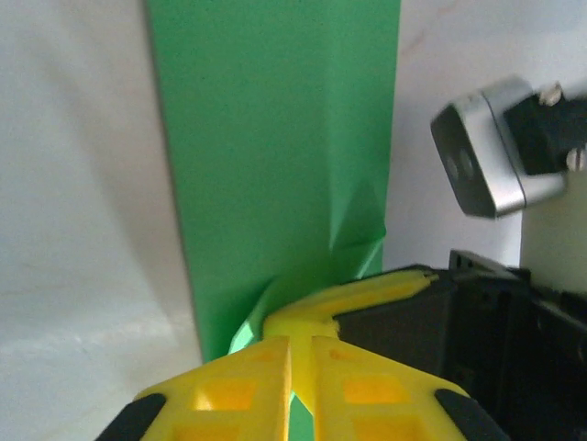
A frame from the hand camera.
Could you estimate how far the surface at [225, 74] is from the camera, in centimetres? Estimated at 10.2 centimetres.
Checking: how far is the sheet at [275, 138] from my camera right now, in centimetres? Its depth is about 11.9 centimetres.
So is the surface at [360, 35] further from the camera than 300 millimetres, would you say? no
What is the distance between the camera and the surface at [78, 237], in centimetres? It's roughly 9.0 centimetres from the lens.
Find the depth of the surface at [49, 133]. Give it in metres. Somewhere near 0.080 metres.
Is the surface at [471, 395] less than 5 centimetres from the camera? no
